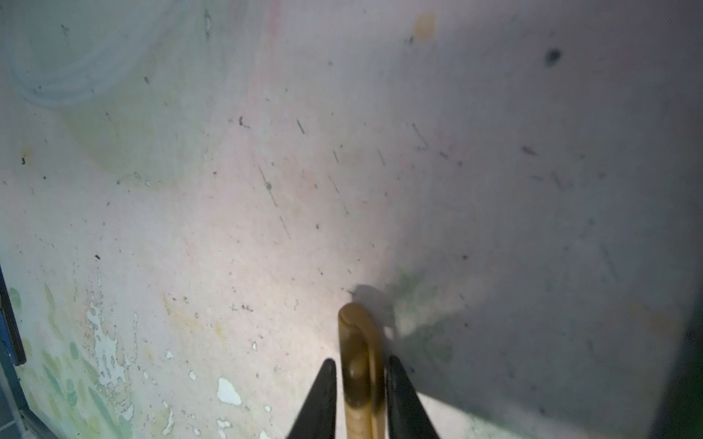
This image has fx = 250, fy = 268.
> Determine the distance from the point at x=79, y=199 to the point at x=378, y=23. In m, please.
It's about 0.221 metres.
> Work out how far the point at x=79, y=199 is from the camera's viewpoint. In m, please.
About 0.169 metres.
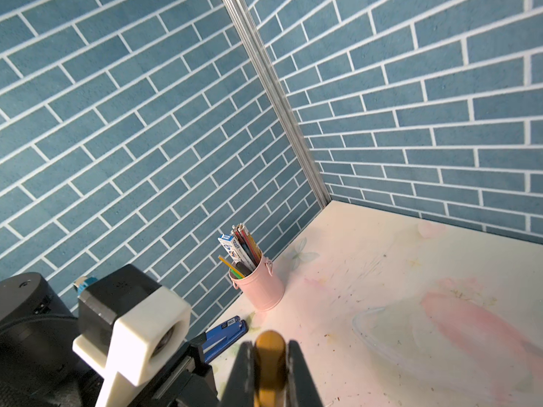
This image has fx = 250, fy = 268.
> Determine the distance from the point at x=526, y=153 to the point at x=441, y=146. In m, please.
It's about 0.112 metres.
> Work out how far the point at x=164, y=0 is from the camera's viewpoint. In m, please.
About 0.543 metres.
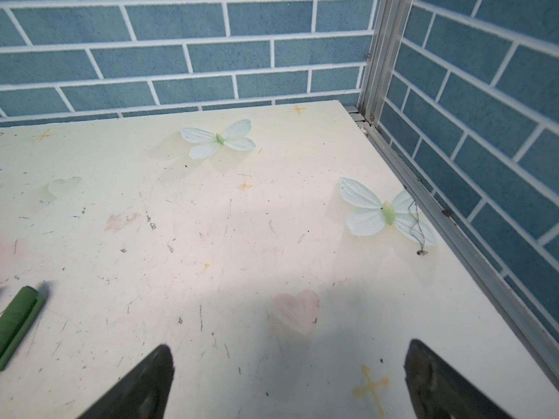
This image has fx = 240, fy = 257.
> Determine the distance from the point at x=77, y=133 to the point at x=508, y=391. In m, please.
It's about 0.548 metres.
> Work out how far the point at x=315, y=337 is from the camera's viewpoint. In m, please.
About 0.171 metres.
